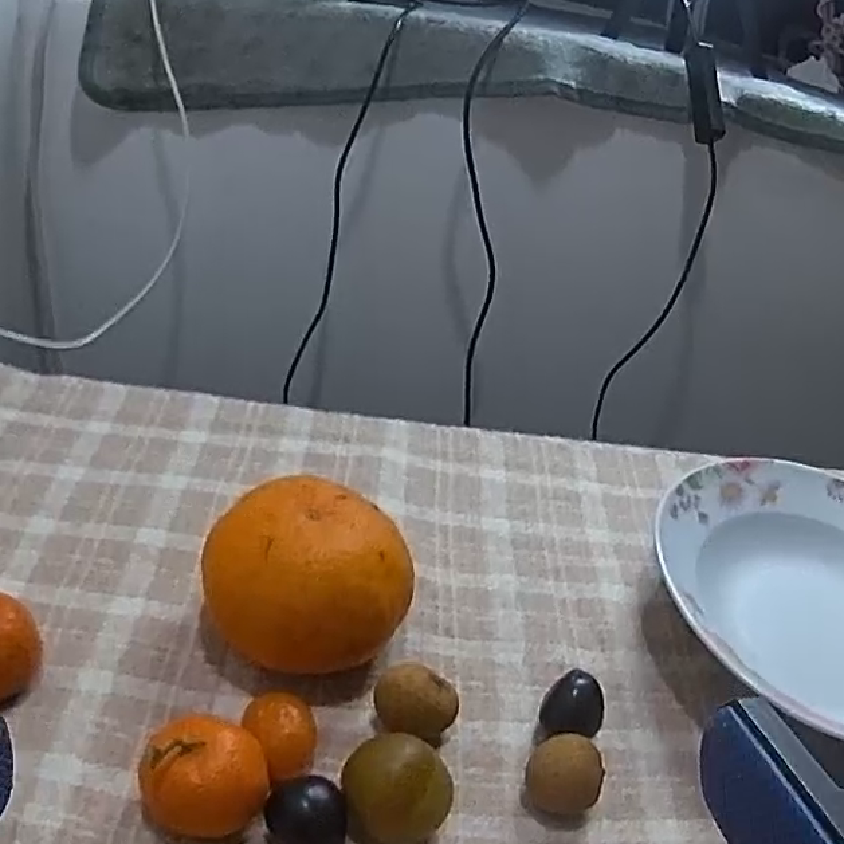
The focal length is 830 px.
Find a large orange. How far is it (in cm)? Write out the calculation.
Location: (309, 576)
Edges: (221, 518), (389, 637)
Apparent span = √((389 - 221)² + (637 - 518)²) = 206 px
Physical span ≈ 6.8 cm
Distance = focal length × physical span / apparent span = 830 × 6.8 / 206 = 27.4 cm
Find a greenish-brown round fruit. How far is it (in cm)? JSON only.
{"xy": [399, 788], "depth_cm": 22.3}
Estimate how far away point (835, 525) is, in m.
0.36
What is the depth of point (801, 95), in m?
0.51
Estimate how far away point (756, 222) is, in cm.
53.5
